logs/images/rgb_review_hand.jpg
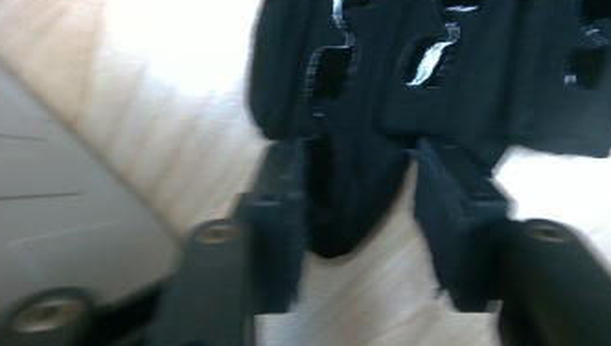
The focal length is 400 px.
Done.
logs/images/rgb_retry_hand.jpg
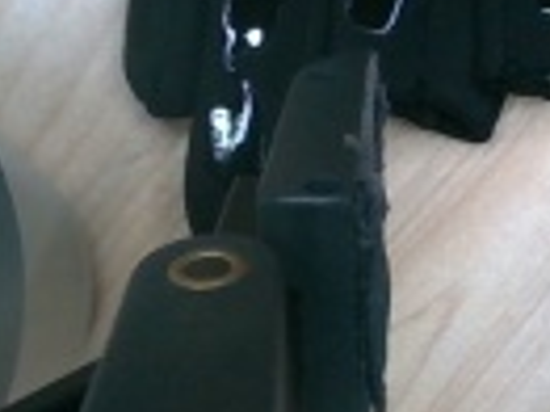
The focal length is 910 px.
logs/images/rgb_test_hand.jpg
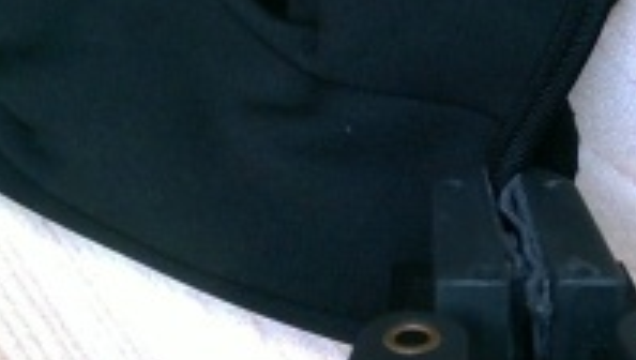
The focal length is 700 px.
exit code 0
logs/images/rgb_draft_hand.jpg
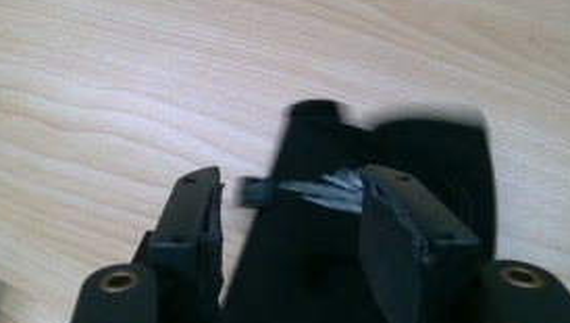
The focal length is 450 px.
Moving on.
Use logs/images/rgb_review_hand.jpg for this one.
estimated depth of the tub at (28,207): 7.6 cm
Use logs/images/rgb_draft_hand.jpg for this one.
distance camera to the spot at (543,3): 24.9 cm
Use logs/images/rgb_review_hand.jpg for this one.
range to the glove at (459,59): 8.5 cm
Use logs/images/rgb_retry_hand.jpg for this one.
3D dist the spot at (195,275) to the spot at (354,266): 1.4 cm
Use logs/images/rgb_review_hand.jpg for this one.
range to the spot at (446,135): 8.9 cm
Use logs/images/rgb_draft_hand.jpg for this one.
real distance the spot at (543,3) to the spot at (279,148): 16.3 cm
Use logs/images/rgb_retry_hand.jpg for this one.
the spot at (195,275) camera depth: 8.0 cm
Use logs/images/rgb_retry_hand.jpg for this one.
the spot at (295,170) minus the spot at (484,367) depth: -9.1 cm
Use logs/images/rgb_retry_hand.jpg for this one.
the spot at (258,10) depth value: 16.9 cm
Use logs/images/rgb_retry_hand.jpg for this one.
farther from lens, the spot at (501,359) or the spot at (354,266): the spot at (501,359)
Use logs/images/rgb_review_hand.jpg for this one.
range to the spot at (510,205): 7.0 cm
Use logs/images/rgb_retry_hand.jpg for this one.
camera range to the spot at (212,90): 17.1 cm
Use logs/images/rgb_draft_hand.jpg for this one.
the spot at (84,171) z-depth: 21.3 cm
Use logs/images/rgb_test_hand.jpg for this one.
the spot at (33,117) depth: 13.0 cm
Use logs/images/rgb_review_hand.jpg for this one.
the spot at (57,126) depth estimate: 11.4 cm
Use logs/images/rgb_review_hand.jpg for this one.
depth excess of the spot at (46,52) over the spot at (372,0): 3.5 cm
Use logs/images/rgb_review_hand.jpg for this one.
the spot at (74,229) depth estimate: 8.1 cm
